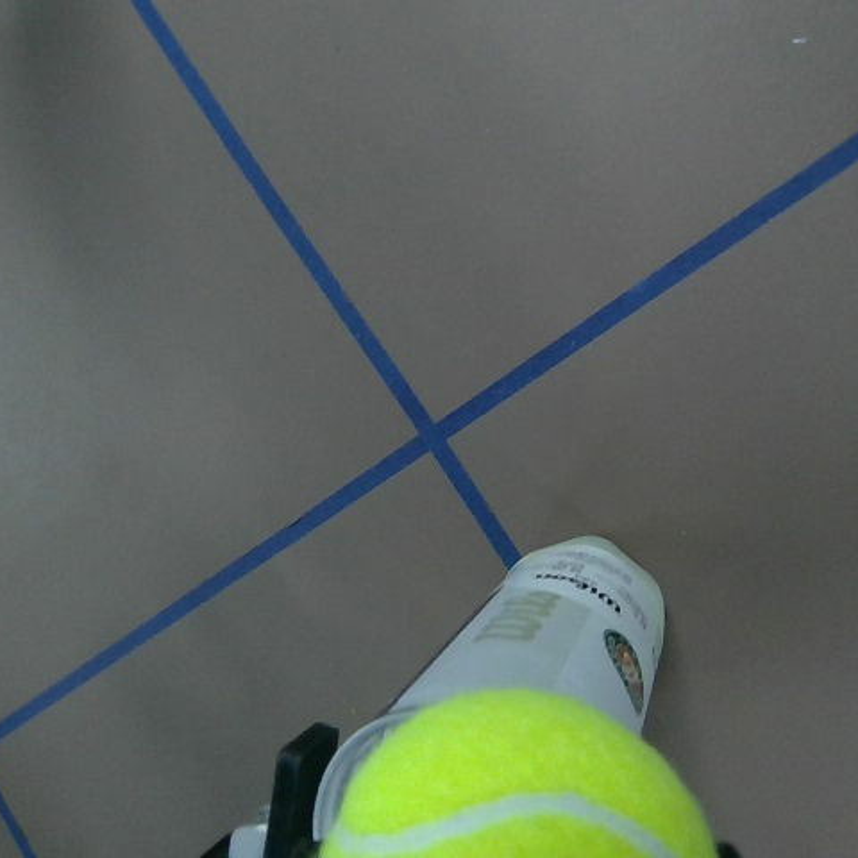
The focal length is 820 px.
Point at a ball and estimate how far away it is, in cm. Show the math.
Position in the image: (508, 773)
Edges: (356, 773), (674, 773)
Apparent span = 674 - 356 = 318 px
Actual span ≈ 5.3 cm
Distance = focal length × actual span / apparent span = 820 × 5.3 / 318 = 13.7 cm
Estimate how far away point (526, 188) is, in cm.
38.7
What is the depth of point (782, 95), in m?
0.35
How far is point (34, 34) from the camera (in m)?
0.47
